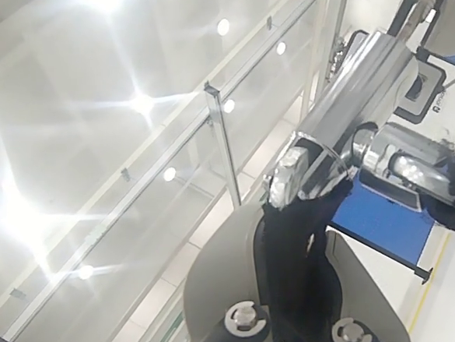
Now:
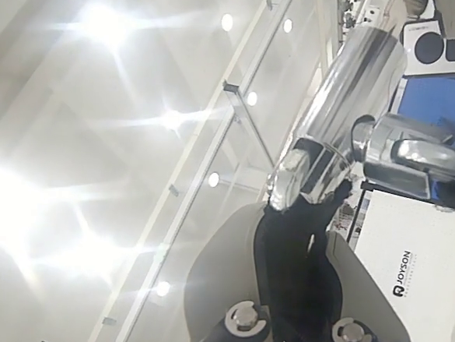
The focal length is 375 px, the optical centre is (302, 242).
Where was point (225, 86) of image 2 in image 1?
[206, 87]
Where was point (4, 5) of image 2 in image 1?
out of view
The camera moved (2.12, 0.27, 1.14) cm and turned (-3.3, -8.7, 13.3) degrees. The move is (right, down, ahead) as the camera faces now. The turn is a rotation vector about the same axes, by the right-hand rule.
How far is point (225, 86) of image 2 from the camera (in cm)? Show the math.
Same point in image 1: (206, 87)
Lens distortion: small
With the camera's turn undone = (206, 87) rotated by (3.3, 8.7, -13.3) degrees = (228, 87)
Parallax in x = 228 − 225 = 3 px, too small to triangulate
Depth by eye ≈ 428.0 cm
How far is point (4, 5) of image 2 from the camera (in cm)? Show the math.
Same point in image 1: out of view, so can't triangulate
Depth by eye ≈ 273.9 cm
